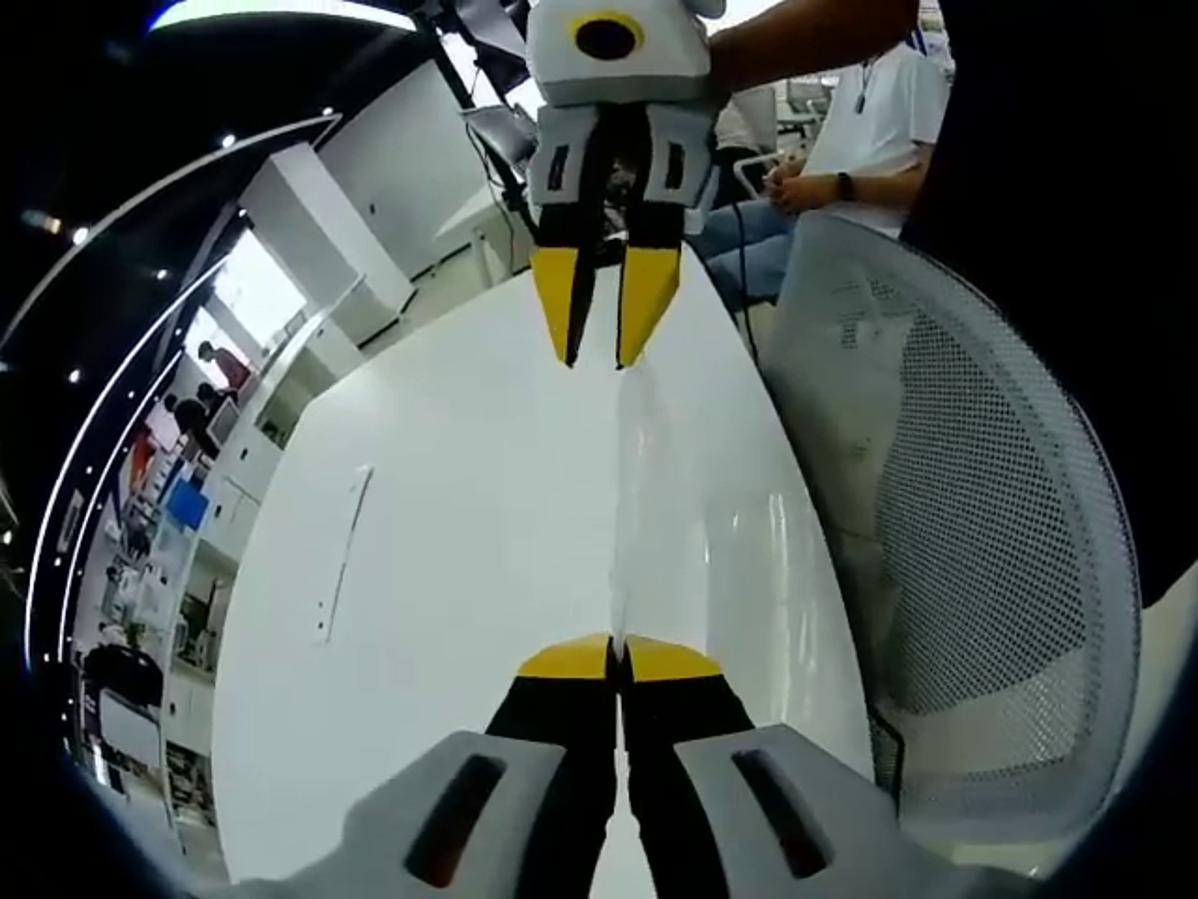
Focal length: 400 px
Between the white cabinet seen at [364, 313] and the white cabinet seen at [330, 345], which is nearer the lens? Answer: The white cabinet seen at [330, 345].
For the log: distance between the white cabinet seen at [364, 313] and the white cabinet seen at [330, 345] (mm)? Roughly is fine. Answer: Approximately 1278 mm.
